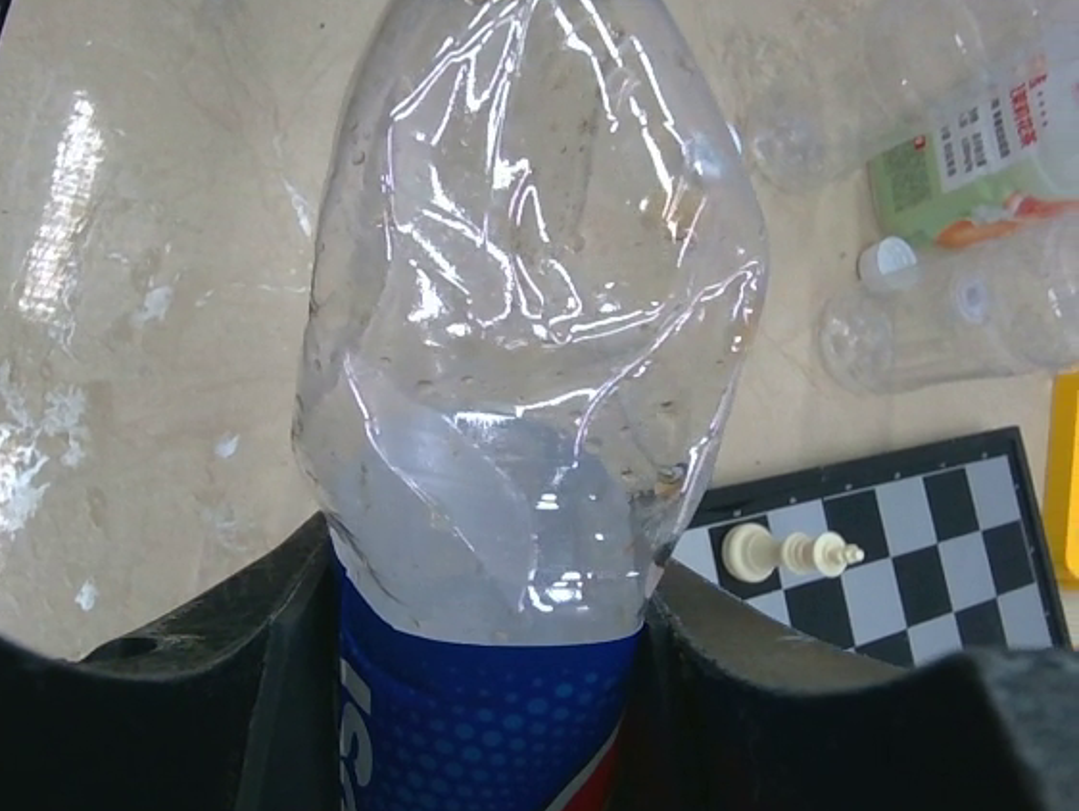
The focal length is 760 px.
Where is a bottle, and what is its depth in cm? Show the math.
Position in the image: (987, 310)
Opposite edges: (945, 250), (961, 380)
Apparent span = √((961 − 945)² + (380 − 250)²) = 131 px
Physical span ≈ 6.1 cm
Distance = focal length × physical span ÷ apparent span = 760 × 6.1 ÷ 131 = 35.4 cm
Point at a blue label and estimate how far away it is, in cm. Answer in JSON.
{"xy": [475, 746], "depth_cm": 8.3}
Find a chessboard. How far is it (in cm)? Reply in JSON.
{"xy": [953, 577], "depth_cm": 39.0}
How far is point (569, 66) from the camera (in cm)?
7.1
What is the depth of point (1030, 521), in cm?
41.9
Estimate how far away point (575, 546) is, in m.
0.075
